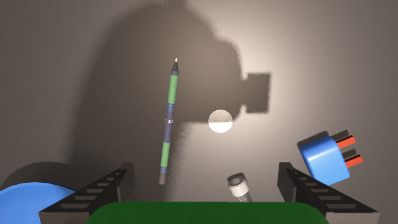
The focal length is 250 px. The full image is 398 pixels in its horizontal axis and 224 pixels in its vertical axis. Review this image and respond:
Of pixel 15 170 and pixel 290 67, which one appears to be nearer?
pixel 290 67

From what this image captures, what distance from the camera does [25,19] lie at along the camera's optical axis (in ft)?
0.750

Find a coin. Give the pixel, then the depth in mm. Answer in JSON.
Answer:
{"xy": [220, 121], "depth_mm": 243}

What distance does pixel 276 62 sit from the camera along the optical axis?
226 millimetres

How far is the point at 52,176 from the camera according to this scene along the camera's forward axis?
0.274 metres

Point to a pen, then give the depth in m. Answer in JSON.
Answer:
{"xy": [168, 122], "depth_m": 0.241}

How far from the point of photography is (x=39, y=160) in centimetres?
26.9

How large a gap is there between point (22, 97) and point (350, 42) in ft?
1.040

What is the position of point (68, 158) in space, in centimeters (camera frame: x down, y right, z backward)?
(5.0, -14.1, -26.7)

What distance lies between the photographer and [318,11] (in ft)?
0.697

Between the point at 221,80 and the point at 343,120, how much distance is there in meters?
0.122

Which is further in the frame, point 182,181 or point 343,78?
point 182,181

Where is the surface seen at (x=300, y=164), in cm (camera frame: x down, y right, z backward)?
(5.4, 10.3, -25.3)

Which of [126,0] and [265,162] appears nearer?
[126,0]

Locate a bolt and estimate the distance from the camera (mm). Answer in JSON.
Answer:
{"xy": [239, 188], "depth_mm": 244}

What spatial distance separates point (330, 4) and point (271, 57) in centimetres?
6.4

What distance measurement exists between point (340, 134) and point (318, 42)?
93 mm

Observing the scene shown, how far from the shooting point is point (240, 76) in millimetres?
231

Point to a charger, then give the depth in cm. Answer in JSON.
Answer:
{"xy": [328, 159], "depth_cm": 22.6}

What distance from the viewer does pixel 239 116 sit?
242 mm

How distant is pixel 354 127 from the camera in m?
0.239
